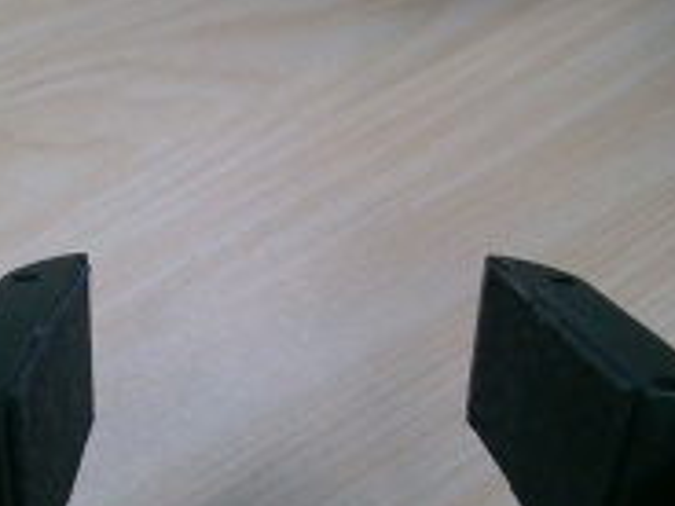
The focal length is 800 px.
Looking through the camera, the spot at (x=581, y=419) is about nine centimetres away.
From the camera's viewpoint, the closer of the spot at (x=317, y=339) and the spot at (x=12, y=452) is the spot at (x=12, y=452).
Of the pair the spot at (x=555, y=320) and the spot at (x=291, y=148), the one farther out is the spot at (x=291, y=148).
Out of the spot at (x=449, y=496) and the spot at (x=60, y=339), closest to the camera is the spot at (x=60, y=339).
A string stretched from the spot at (x=291, y=148) to the spot at (x=317, y=339) would measure five centimetres.
